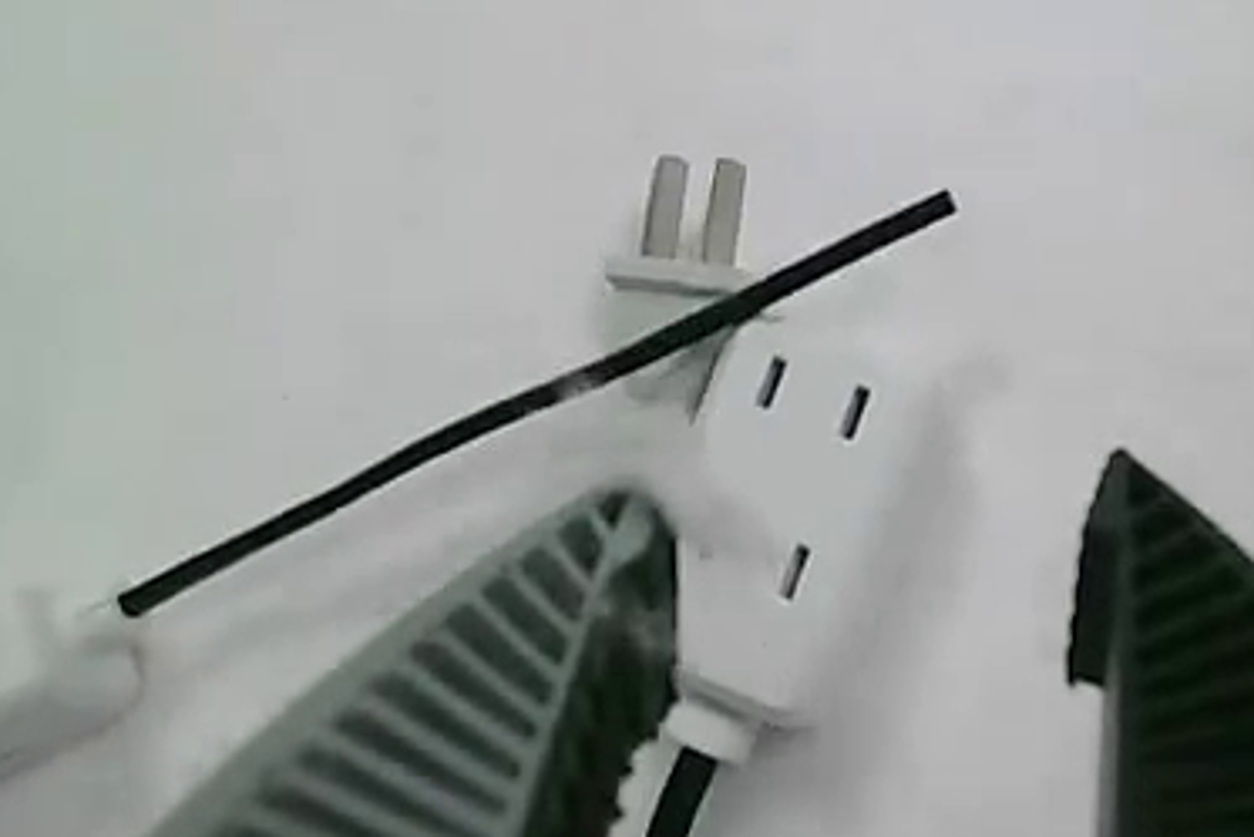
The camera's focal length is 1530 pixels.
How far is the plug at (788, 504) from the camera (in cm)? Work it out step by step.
Actual size ~ 5.1 cm
Endpoints: (715, 758), (837, 339)
Size in pixels = sqrt((837 - 715)**2 + (758 - 339)**2) = 436 px
Depth = focal length * actual size / size in pixels = 1530 * 5.1 / 436 = 17.9 cm
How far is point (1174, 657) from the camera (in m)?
0.105
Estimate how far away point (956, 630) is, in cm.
18.3
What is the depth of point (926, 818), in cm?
17.8
